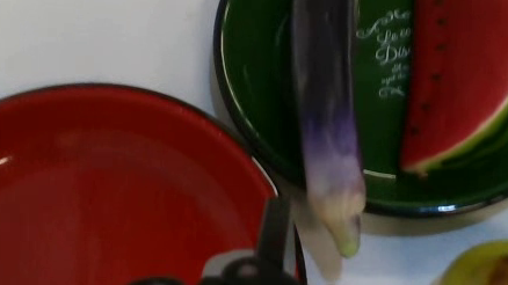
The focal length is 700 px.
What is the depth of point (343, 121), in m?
0.35
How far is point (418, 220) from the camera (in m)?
0.39
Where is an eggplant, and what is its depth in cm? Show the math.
Pixel: (326, 93)
Opposite edges: (296, 102), (353, 100)
Size in pixels = √((353 − 296)² + (102 − 100)²) = 57 px
True size ≈ 3.0 cm
Distance = focal length × true size / size in pixels = 700 × 3.0 / 57 = 36.8 cm
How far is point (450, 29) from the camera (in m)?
0.41
